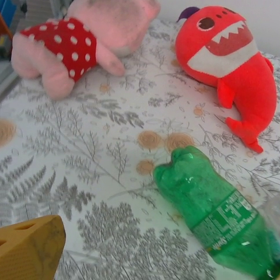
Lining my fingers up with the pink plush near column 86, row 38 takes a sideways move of 12 centimeters to the left.
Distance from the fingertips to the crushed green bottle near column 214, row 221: 11 centimeters.
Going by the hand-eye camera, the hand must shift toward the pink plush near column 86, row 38 up.
